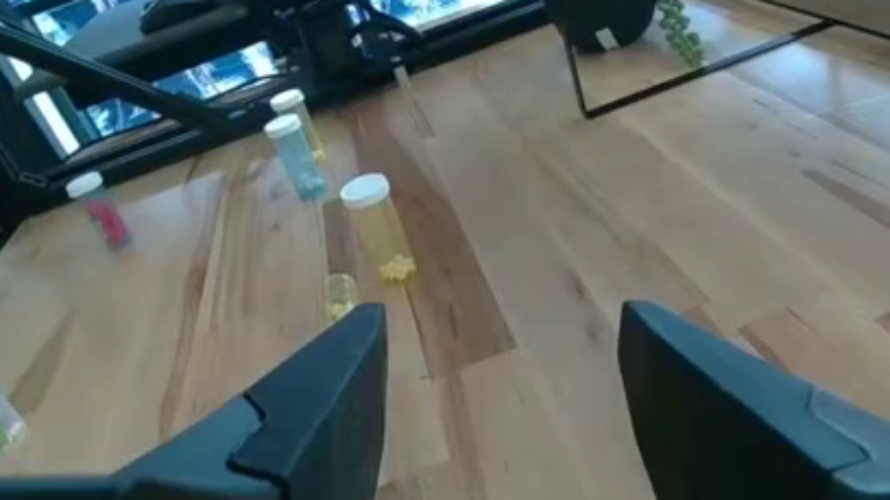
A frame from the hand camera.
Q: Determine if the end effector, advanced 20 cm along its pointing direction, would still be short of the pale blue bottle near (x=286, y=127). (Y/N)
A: Y
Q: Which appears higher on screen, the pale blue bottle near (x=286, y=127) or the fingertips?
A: The pale blue bottle near (x=286, y=127) is higher in the photo.
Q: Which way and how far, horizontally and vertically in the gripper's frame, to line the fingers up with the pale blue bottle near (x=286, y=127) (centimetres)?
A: The sideways and vertical offset from the gripper's axis to the pale blue bottle near (x=286, y=127) is 13.3 cm left and 7.4 cm down.
